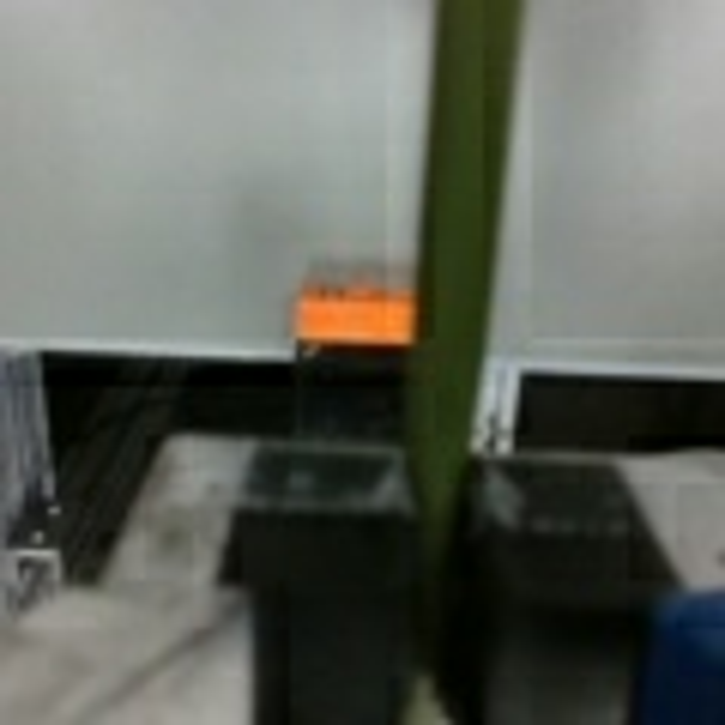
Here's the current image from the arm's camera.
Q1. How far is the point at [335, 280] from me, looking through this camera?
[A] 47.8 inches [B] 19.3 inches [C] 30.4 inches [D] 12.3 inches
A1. [D] 12.3 inches

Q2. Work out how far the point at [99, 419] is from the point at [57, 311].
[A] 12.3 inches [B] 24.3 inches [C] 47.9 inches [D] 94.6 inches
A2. [B] 24.3 inches

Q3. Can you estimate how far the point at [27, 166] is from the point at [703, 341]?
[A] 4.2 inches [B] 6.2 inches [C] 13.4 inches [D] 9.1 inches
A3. [D] 9.1 inches

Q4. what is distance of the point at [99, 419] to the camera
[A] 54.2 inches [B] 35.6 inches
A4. [B] 35.6 inches

